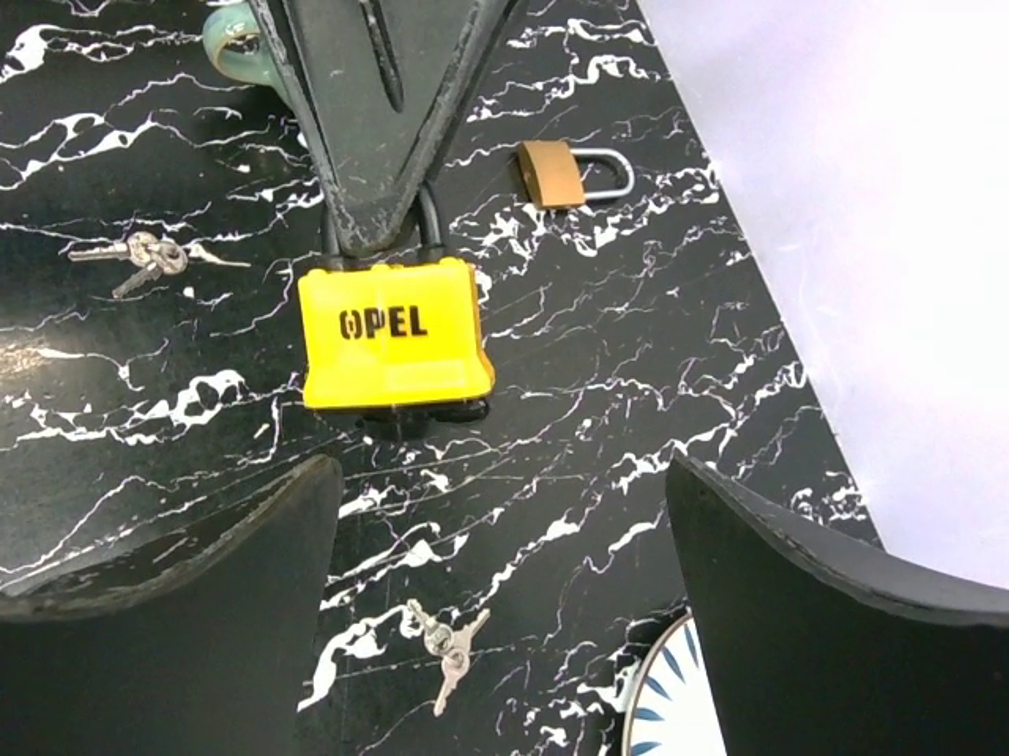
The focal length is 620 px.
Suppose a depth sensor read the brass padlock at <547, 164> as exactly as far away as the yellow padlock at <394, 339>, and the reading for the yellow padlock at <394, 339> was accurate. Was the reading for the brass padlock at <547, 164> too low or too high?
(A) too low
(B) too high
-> A
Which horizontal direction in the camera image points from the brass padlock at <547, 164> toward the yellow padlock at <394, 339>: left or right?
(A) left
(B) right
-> A
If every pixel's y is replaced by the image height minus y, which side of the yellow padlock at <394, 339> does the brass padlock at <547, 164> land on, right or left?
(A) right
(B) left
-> A
